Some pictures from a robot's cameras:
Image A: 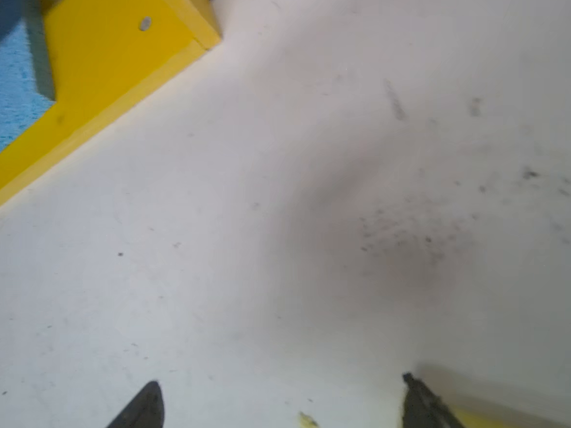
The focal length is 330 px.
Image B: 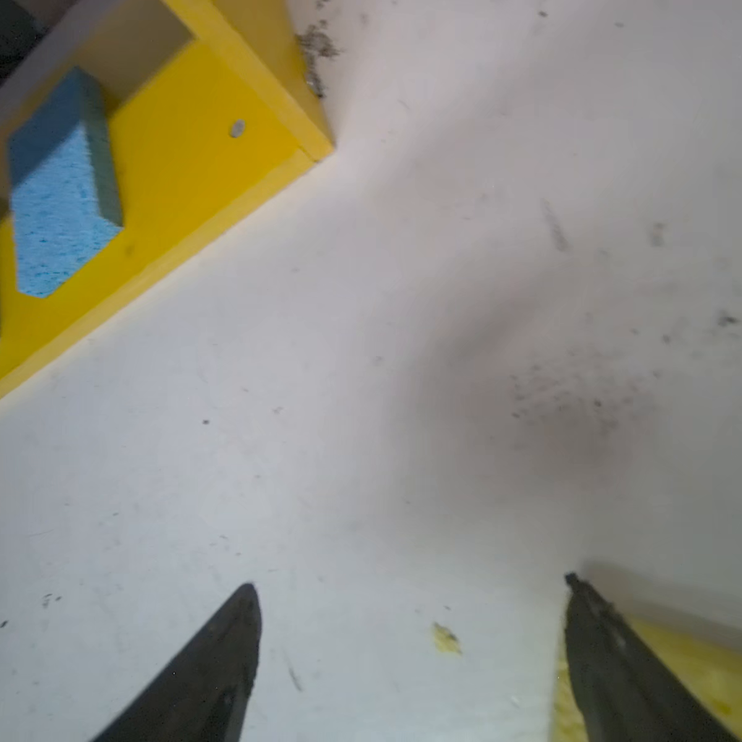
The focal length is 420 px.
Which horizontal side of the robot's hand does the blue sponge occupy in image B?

left

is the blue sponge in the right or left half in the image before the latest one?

left

